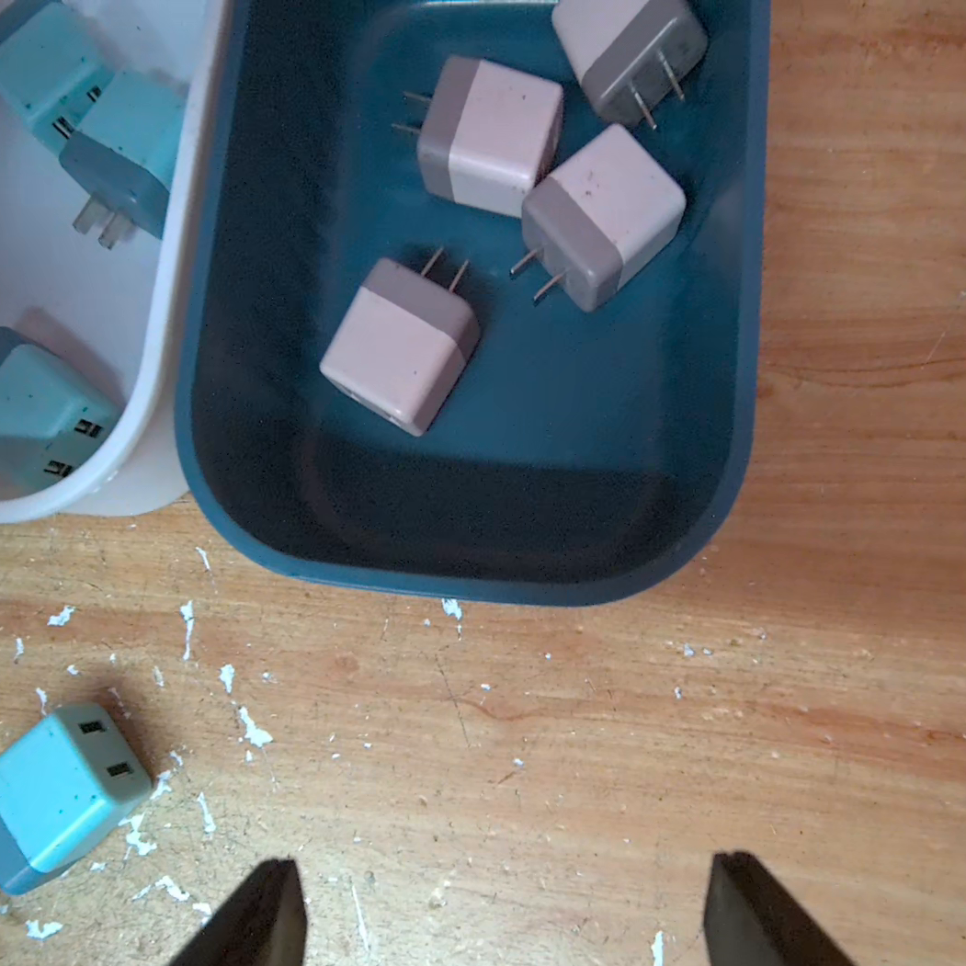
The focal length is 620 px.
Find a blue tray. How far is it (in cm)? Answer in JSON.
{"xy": [501, 497], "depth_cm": 23.4}
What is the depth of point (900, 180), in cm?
24.1
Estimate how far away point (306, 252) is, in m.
0.242
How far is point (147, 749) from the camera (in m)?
0.236
